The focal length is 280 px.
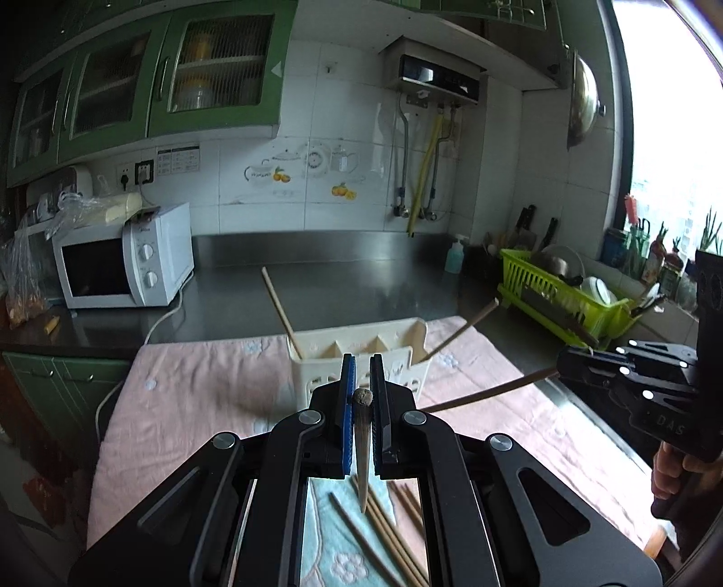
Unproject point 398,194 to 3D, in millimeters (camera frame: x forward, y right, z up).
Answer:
(1107, 141, 406)

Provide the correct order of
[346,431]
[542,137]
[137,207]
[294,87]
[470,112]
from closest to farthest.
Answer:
1. [346,431]
2. [137,207]
3. [294,87]
4. [542,137]
5. [470,112]

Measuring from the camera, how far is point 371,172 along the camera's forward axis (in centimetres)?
103.6

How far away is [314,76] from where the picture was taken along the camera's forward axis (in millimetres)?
794

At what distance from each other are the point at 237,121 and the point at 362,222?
662 mm

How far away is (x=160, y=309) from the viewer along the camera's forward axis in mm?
625

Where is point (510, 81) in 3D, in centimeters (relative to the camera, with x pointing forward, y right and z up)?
(81.5, 62.9, 90.2)

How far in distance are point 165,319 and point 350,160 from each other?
2.768ft

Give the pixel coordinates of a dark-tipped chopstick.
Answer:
(363, 456)

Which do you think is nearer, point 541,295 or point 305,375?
point 305,375

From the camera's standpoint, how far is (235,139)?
813 mm

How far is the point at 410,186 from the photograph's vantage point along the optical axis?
1.103 m

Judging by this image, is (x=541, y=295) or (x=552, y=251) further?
(x=552, y=251)

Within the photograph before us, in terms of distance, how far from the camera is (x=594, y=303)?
0.516 meters

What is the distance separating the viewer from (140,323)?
55.3 centimetres

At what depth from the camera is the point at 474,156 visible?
3.330 feet

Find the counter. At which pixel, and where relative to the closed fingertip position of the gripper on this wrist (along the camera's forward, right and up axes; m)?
(343, 280), offset (0.806, -0.071, 0.073)

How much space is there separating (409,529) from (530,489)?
293 mm

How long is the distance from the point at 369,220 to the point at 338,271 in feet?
0.884
